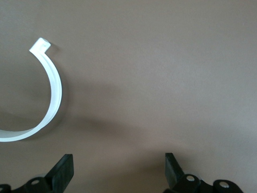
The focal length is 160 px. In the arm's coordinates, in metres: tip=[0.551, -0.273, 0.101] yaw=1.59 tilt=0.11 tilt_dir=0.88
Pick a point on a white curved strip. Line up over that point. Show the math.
White curved strip: at (52, 92)
Spot straight below the gripper: (118, 124)
Offset right in the image ≈ -0.099 m
Offset up in the image ≈ 0.061 m
Image right, in the arm's axes = (cos(yaw), sin(yaw)) = (cos(1.59), sin(1.59)) = (-0.019, 1.000)
Image up, in the arm's axes = (-sin(yaw), cos(yaw)) = (-1.000, -0.019)
Move = offset right · image right + offset up · image up = -0.099 · (-0.019, 1.000) + 0.061 · (-1.000, -0.019) = (-0.059, -0.100) m
Target = tip + move = (0.551, -0.273) + (-0.059, -0.100) = (0.492, -0.373) m
Distance to move = √((-0.059)² + (-0.100)²) = 0.116 m
Lined up already (within 0.02 m)? 0.116 ≥ 0.02, so no
